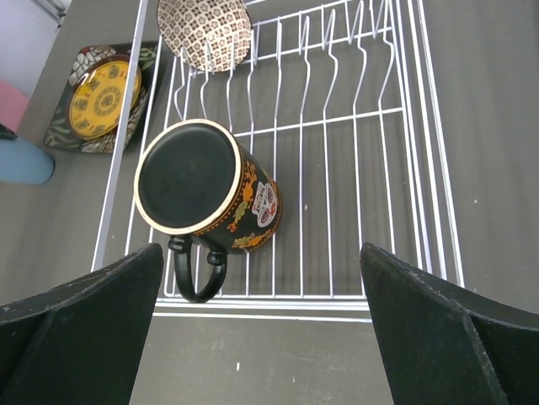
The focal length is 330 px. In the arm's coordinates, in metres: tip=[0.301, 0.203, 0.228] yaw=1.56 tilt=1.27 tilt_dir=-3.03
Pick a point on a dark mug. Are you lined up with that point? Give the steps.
Dark mug: at (206, 190)
Going straight down, the gripper lands at: (335, 296)
Error right in the picture ≈ -0.077 m
Error up in the picture ≈ 0.071 m
Picture right, in the arm's axes = (cos(yaw), sin(yaw)) = (cos(1.56), sin(1.56)) = (0.011, 1.000)
Picture up, in the arm's axes = (-sin(yaw), cos(yaw)) = (-1.000, 0.011)
Move = error right * picture right + error up * picture up = -0.077 * (0.011, 1.000) + 0.071 * (-1.000, 0.011) = (-0.072, -0.076) m
Target = tip + move = (0.301, 0.203) + (-0.072, -0.076) = (0.229, 0.127) m
Length of the move = sqrt((-0.072)^2 + (-0.076)^2) = 0.105 m
Lined up (within 0.02 m)? 0.105 >= 0.02, so no
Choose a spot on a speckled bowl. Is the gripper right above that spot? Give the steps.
Speckled bowl: at (205, 29)
Going straight down, the gripper lands at: (335, 296)
Error right in the picture ≈ -0.132 m
Error up in the picture ≈ 0.324 m
Picture right, in the arm's axes = (cos(yaw), sin(yaw)) = (cos(1.56), sin(1.56)) = (0.011, 1.000)
Picture up, in the arm's axes = (-sin(yaw), cos(yaw)) = (-1.000, 0.011)
Move = error right * picture right + error up * picture up = -0.132 * (0.011, 1.000) + 0.324 * (-1.000, 0.011) = (-0.325, -0.128) m
Target = tip + move = (0.301, 0.203) + (-0.325, -0.128) = (-0.024, 0.075) m
Length of the move = sqrt((-0.325)^2 + (-0.128)^2) = 0.349 m
Lined up (within 0.02 m)? 0.349 >= 0.02, so no
